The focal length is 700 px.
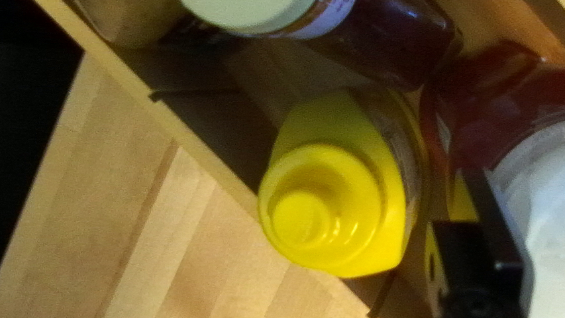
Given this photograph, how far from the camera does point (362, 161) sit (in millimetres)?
216

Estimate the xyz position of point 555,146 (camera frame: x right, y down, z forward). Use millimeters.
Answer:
(60, -3, 150)

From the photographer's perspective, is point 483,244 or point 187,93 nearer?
point 483,244

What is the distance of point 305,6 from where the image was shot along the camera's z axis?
155 millimetres

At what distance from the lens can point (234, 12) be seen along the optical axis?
15.1 centimetres

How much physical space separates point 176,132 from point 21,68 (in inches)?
15.27

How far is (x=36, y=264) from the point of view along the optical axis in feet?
1.379

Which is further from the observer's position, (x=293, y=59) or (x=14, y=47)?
(x=14, y=47)

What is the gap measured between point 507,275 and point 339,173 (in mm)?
100

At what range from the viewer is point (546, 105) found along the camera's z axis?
17.0cm

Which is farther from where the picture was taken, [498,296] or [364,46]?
[364,46]

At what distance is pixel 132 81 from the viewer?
267 mm

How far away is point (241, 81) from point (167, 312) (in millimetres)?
140

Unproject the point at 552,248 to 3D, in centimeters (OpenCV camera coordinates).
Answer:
(5.7, 1.9, 14.3)

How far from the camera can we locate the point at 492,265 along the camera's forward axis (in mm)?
117

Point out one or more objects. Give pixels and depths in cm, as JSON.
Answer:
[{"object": "red ketchup bottle", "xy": [542, 109], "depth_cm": 16.9}, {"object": "yellow bottle", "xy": [344, 195], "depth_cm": 20.8}]

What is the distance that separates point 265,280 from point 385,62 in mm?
191

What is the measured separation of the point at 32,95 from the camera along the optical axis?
2.072 ft
